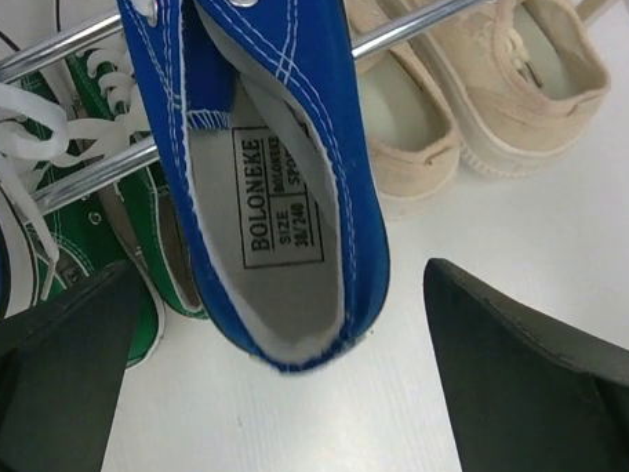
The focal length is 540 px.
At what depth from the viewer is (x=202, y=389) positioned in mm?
377

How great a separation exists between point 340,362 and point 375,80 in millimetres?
193

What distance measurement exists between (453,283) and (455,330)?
0.42 inches

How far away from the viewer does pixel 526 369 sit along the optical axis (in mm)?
91

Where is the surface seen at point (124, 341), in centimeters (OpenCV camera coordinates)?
(-4.9, 2.7, 13.7)

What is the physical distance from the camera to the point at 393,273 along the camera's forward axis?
15.44 inches

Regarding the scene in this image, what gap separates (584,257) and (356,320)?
0.32 meters

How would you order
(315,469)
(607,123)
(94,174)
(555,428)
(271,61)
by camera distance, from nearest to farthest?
(555,428)
(271,61)
(94,174)
(315,469)
(607,123)

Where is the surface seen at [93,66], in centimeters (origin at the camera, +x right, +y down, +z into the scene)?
(-13.5, -10.3, 31.4)

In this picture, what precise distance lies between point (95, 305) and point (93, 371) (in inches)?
0.55

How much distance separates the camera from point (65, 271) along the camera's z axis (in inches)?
11.16

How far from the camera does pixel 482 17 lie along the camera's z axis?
311 millimetres

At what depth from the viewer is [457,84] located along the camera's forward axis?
33.1cm

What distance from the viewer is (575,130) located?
1.065ft

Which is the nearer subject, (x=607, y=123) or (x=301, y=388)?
(x=301, y=388)

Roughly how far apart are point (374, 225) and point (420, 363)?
269mm

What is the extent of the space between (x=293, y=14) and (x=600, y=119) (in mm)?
351

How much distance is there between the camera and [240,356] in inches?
15.02

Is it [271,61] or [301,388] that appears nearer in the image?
[271,61]

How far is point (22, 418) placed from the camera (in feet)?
0.28

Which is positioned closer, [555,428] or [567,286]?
[555,428]

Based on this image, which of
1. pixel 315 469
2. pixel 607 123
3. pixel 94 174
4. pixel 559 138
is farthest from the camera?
pixel 607 123

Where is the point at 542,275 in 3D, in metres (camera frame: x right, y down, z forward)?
(0.162, 0.028, 0.397)
